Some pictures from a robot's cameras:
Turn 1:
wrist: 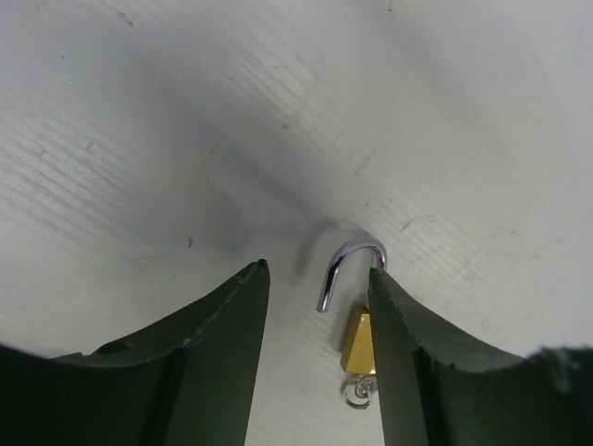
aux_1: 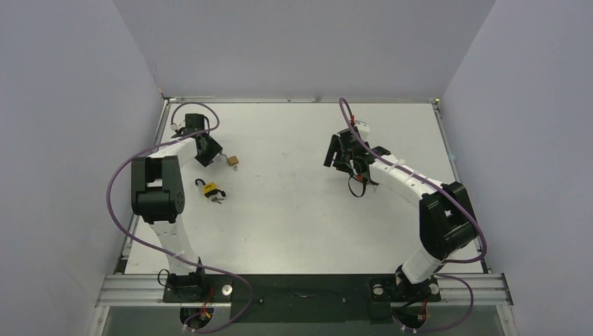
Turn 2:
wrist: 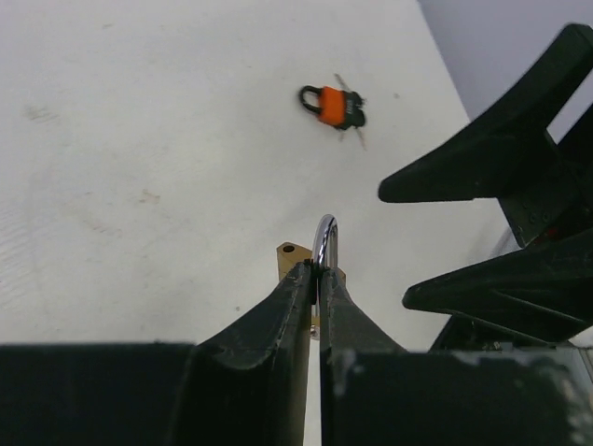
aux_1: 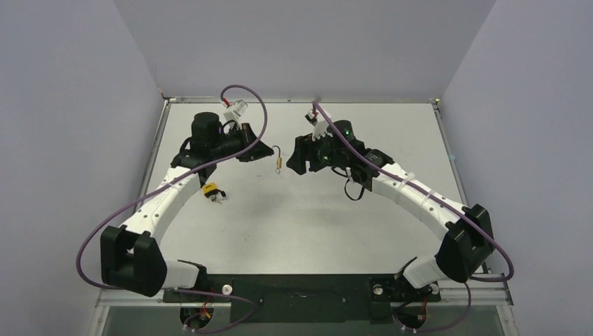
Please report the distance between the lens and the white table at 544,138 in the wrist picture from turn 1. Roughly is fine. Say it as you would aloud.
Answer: Eighteen centimetres
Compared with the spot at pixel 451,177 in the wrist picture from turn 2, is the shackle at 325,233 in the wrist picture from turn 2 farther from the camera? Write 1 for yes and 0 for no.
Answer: 0
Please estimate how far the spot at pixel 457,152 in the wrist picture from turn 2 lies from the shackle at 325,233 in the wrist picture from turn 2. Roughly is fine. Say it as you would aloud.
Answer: Nine centimetres
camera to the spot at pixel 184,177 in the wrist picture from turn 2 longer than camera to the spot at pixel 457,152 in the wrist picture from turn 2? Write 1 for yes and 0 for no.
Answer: 1
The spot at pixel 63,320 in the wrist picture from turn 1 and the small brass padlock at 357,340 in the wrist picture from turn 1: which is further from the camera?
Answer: The small brass padlock at 357,340 in the wrist picture from turn 1
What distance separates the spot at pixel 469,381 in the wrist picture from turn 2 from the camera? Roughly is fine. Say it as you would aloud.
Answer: Three centimetres
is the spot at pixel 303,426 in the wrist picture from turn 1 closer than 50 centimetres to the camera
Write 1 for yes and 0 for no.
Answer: 1
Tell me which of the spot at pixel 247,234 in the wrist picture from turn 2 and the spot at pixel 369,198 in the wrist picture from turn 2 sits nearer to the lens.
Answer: The spot at pixel 247,234 in the wrist picture from turn 2
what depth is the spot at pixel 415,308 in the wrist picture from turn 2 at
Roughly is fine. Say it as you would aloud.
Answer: Eighteen centimetres
